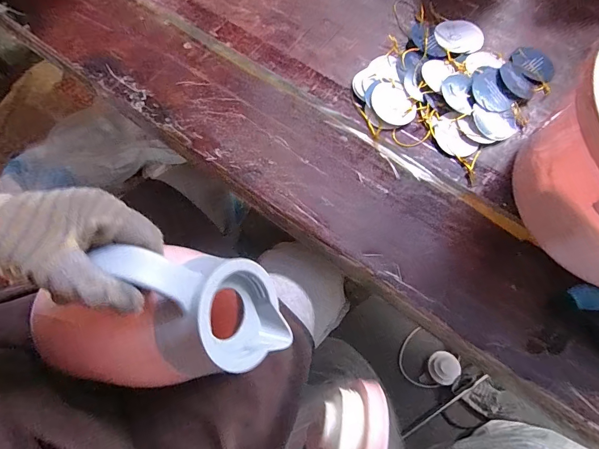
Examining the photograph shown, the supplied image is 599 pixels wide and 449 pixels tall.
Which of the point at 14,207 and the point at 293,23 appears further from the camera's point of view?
the point at 293,23

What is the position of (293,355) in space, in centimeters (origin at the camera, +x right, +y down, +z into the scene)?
(-0.6, 14.2, 37.6)

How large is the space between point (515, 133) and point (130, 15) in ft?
1.622

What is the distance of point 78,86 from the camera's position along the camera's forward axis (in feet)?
3.933

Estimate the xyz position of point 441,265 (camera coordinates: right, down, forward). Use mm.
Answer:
(137, 39, 335)

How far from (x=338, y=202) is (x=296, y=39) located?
0.229 m

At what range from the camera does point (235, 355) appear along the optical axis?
0.886ft

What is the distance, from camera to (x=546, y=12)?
1.446ft

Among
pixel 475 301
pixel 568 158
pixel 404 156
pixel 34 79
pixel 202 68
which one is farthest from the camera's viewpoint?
pixel 34 79

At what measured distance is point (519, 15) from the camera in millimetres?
442

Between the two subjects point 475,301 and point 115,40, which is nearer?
point 475,301

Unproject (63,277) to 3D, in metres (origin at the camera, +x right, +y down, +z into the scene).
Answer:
(-0.139, 0.031, 0.204)

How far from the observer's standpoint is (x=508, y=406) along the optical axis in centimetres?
88.9

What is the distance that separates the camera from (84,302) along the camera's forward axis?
0.211m

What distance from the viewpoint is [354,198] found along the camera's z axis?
0.360 m

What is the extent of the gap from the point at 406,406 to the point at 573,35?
2.854 ft

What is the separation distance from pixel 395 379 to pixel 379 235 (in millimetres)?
754

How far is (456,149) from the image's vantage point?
37.4cm

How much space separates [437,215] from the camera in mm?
352

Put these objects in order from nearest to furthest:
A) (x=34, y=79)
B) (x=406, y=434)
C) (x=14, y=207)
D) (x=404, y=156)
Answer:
(x=14, y=207), (x=404, y=156), (x=406, y=434), (x=34, y=79)

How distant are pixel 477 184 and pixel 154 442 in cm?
41.3

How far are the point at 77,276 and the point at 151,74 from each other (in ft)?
1.011

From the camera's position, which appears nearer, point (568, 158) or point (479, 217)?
point (568, 158)
